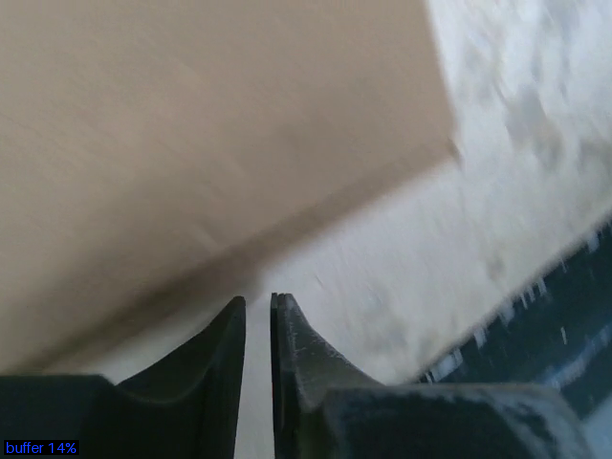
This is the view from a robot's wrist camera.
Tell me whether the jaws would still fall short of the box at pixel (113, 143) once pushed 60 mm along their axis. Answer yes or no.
No

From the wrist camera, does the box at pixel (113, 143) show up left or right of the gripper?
I'd say left.

